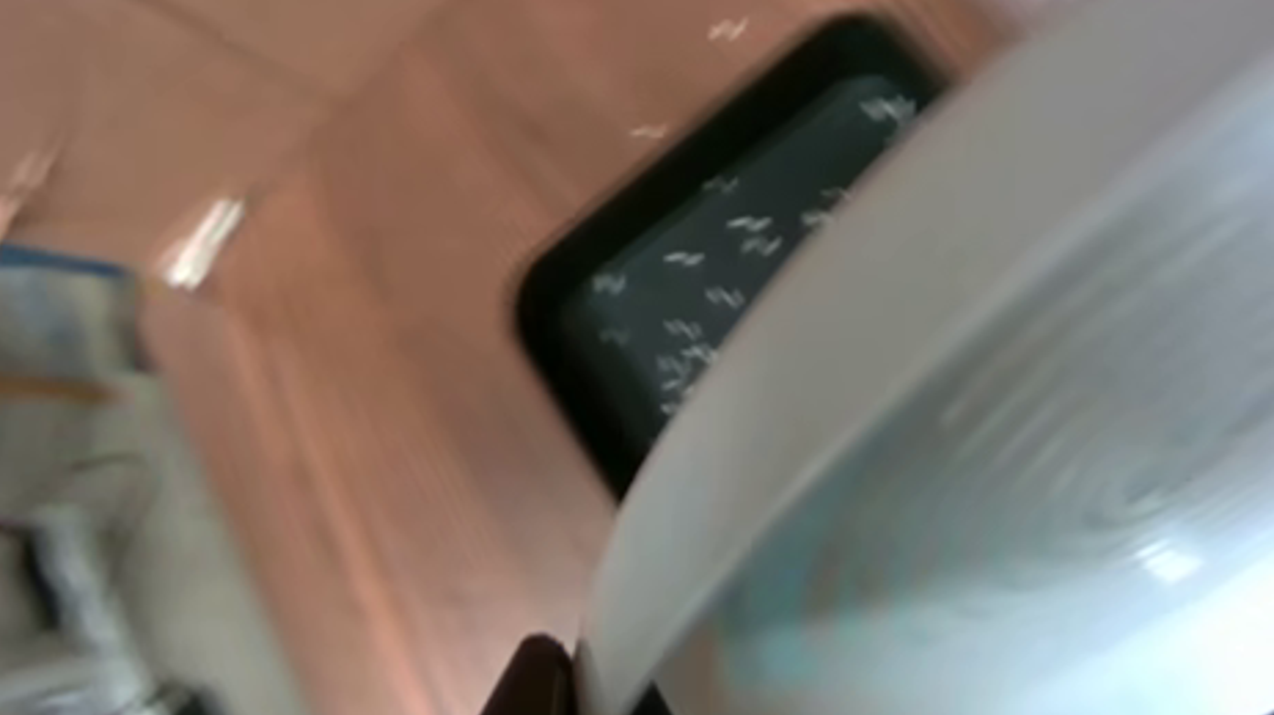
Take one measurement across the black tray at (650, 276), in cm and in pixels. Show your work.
Actual size: about 19.9 cm
Edge pixels: (559, 401), (863, 17)
Size in pixels = sqrt((863 - 559)^2 + (401 - 17)^2) = 490 px
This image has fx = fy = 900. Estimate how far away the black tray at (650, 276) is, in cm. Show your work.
Distance from the camera = focal length * actual size / size in pixels = 900 * 19.9 / 490 = 36.6 cm
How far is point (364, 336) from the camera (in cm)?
44.6
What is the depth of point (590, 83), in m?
0.404
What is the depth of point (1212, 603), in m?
0.162
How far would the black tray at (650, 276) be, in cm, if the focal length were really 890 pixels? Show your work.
Distance from the camera = focal length * actual size / size in pixels = 890 * 19.9 / 490 = 36.1 cm
